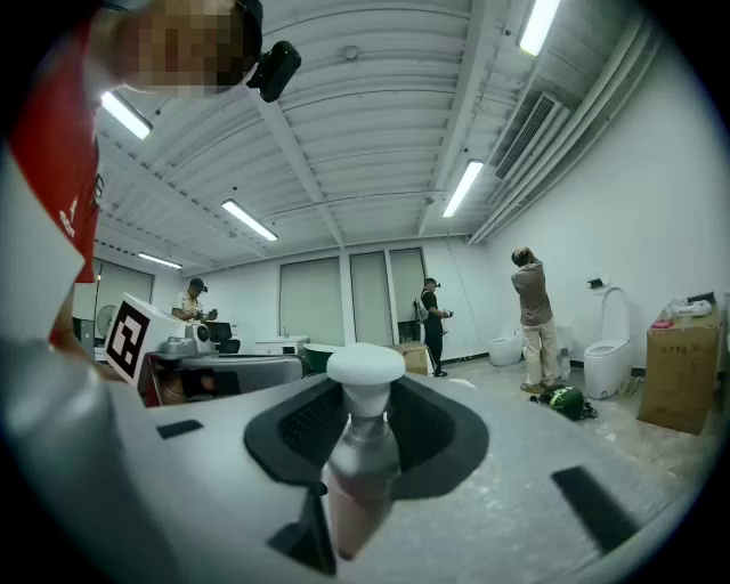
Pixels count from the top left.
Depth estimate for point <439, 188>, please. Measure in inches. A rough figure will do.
87 in.
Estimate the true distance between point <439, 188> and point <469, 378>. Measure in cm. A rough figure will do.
292 cm.
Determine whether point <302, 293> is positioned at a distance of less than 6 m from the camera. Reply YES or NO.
YES.
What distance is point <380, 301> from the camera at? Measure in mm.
3743 mm.
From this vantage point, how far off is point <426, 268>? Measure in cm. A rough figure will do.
377 cm.
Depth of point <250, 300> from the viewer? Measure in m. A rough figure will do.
3.86 m.
